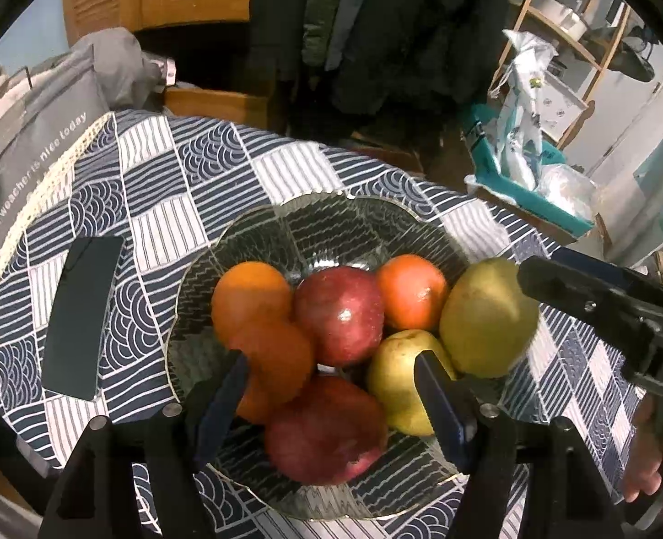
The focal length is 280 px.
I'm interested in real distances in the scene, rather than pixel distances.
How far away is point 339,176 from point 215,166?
133 millimetres

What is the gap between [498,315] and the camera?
143 millimetres

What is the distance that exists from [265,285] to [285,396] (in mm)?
70

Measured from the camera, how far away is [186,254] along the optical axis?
23.1 centimetres

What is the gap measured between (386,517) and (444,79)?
0.635 m

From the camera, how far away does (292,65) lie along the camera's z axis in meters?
0.415

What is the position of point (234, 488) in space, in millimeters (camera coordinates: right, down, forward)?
(-67, 151, 142)

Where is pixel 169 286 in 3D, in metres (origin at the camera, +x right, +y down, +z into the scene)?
(-0.141, 0.014, 0.215)

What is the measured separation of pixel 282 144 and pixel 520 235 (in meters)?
0.307

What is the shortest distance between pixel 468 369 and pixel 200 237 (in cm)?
24.6

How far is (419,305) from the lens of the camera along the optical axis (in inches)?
7.27

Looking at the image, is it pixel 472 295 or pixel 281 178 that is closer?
pixel 472 295

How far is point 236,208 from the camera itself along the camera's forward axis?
25.7 cm

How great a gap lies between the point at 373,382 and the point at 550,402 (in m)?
0.242

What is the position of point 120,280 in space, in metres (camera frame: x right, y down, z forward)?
(-0.191, 0.009, 0.202)

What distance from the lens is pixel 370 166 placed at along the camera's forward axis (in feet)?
0.970

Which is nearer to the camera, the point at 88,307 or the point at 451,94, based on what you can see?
the point at 88,307

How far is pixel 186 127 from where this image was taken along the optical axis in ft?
0.901

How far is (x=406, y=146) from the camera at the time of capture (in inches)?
27.21

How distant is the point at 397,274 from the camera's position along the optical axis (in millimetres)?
194

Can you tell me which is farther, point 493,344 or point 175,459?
point 493,344

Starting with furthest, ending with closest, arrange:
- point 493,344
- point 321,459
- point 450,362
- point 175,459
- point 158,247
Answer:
point 158,247, point 450,362, point 493,344, point 321,459, point 175,459

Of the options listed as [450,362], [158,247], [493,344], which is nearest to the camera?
[493,344]
